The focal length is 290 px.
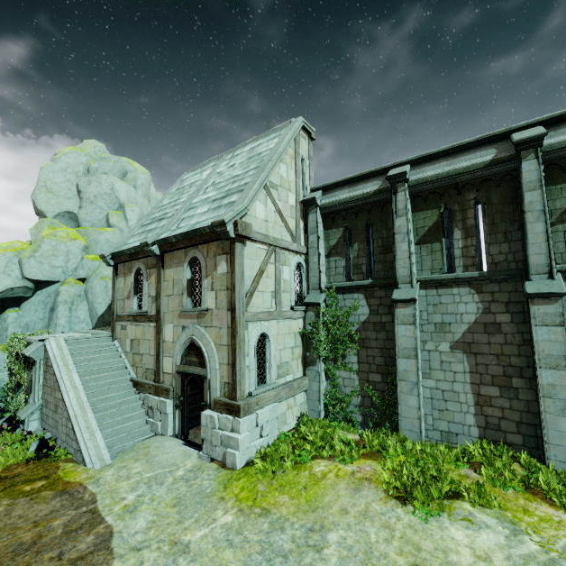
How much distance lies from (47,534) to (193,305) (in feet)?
22.0

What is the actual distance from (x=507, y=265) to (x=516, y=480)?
590 centimetres

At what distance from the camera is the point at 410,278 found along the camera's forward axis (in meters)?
10.3

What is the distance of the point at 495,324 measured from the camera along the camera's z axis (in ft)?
29.5

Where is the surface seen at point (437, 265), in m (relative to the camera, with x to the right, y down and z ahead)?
(5.47, -0.62, 10.19)

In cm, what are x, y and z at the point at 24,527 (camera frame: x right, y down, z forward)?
(-585, 555, 652)

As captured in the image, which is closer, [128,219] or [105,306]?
[105,306]

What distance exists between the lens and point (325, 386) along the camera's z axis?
39.3 feet

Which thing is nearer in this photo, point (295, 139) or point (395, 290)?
point (395, 290)

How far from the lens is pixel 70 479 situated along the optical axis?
837cm

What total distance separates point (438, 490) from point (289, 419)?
533 centimetres

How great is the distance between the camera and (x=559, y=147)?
827cm

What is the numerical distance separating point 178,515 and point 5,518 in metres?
4.13

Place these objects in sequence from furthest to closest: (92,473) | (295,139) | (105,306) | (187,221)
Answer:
(105,306) > (295,139) > (187,221) > (92,473)

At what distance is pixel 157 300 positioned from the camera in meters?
11.8

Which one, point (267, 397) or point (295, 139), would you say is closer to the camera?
point (267, 397)

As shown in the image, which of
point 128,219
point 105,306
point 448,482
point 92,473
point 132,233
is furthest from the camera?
point 128,219

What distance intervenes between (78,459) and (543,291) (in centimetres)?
1490

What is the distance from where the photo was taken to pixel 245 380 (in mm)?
9266

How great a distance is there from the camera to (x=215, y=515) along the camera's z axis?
672 centimetres

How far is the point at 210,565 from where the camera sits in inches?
213

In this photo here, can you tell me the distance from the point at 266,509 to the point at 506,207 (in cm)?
1105

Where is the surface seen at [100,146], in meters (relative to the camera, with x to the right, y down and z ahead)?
(-15.73, -11.77, 24.98)
